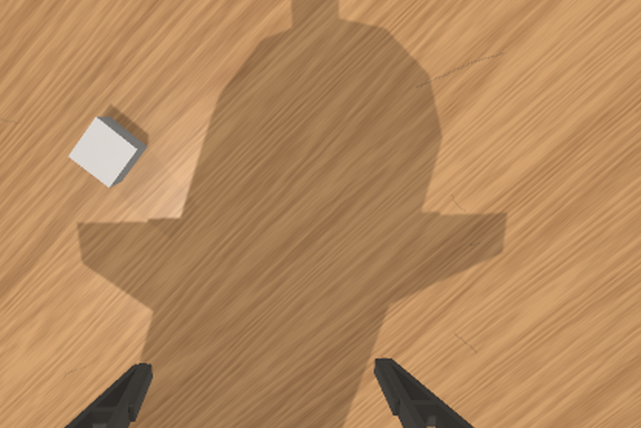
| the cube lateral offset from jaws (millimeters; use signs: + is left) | 54 |
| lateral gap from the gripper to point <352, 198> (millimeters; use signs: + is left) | -36 |
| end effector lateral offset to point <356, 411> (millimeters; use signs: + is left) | -42 |
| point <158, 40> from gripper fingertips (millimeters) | 123 |
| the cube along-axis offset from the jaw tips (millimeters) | 21 |
